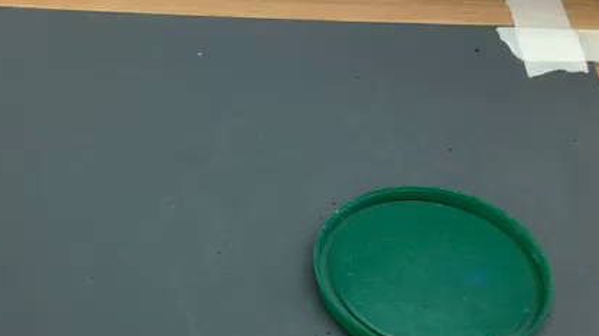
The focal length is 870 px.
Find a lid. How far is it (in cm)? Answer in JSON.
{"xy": [432, 277], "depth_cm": 32.5}
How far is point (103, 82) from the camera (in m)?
0.425
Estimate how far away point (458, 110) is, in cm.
40.3
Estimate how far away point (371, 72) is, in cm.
42.6
